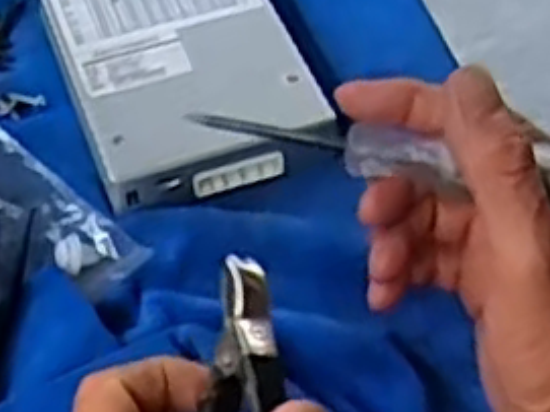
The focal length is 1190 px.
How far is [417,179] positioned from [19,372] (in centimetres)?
16.7

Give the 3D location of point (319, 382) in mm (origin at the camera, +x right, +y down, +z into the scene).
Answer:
(17, 69, 466)

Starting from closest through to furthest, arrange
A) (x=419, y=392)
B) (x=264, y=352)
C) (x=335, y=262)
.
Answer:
(x=264, y=352), (x=419, y=392), (x=335, y=262)

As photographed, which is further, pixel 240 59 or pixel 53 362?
pixel 240 59

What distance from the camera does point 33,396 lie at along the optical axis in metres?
0.442

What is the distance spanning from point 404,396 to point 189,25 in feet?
0.689

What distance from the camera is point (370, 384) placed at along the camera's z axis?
0.461 metres

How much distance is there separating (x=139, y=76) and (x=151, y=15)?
0.044 metres

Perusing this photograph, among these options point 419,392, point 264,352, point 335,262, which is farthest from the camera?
point 335,262

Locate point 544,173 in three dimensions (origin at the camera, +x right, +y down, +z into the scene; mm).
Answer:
(88, -11, 398)

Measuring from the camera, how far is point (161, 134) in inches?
20.20

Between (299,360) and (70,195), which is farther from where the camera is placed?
(70,195)

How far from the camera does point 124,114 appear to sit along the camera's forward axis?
1.706 ft

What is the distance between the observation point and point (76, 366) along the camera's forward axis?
453mm

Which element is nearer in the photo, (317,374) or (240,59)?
(317,374)

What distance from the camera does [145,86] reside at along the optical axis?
0.530 meters

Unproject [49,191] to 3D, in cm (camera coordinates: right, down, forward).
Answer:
(-10.0, -0.6, 52.6)

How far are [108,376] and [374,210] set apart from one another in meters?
0.119

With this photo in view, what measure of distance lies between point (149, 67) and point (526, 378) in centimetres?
23.1

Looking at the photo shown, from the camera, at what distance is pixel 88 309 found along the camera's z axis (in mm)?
471

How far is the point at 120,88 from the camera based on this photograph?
53.0cm

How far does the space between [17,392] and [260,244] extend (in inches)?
4.69

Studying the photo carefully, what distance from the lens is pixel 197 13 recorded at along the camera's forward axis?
563 millimetres
